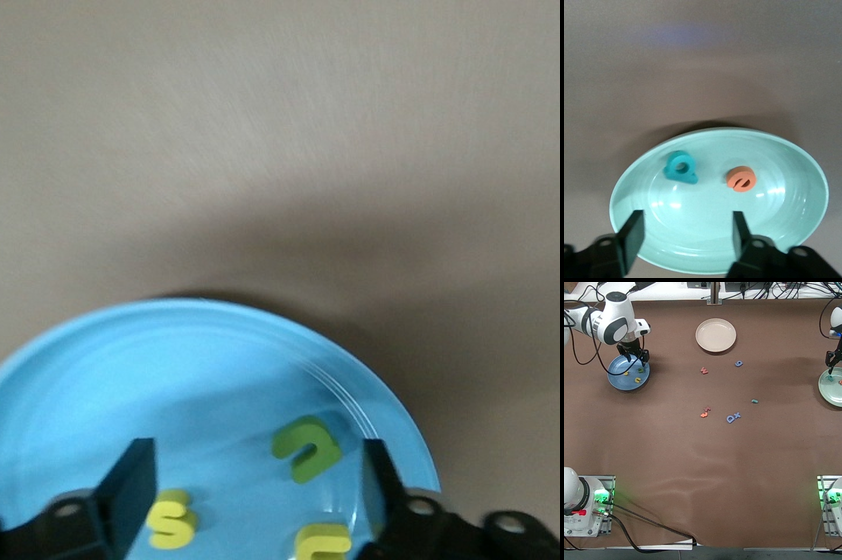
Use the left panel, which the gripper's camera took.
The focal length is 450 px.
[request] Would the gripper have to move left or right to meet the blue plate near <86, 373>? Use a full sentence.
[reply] To reach the blue plate near <86, 373>, the hand has to go left.
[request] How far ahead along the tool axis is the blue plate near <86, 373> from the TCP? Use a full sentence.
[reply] The approach-axis offset between the TCP and the blue plate near <86, 373> is 1.6 cm.
